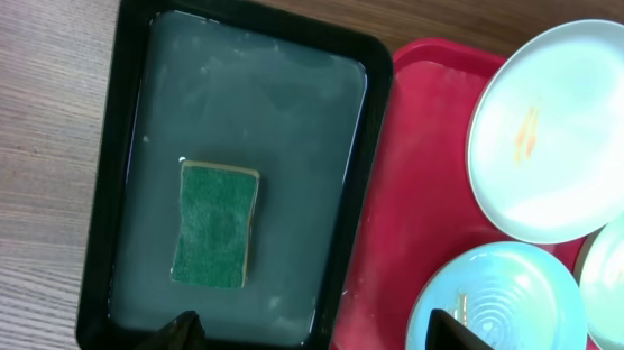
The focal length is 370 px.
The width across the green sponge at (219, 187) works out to 5 centimeters.
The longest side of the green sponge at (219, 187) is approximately 9 centimeters.
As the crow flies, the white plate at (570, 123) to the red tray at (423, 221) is 16 centimeters.
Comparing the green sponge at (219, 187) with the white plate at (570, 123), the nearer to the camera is the green sponge.
